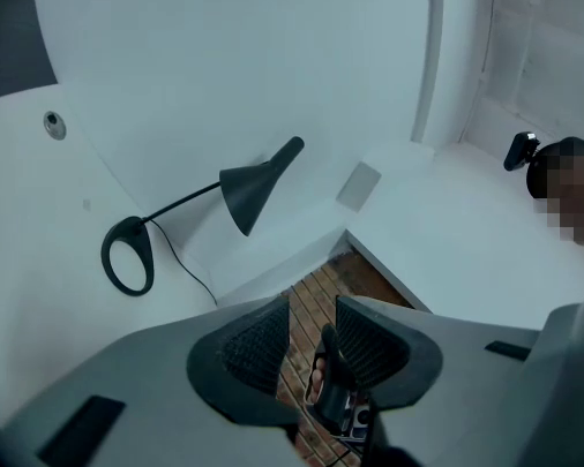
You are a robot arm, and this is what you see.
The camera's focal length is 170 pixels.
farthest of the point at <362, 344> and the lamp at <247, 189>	lamp at <247, 189>
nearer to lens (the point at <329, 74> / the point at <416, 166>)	point at <329, 74>
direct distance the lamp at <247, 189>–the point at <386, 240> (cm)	60
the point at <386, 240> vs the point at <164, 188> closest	point at <164, 188>
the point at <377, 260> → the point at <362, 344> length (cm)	63
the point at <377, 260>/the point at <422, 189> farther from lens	point at <422, 189>
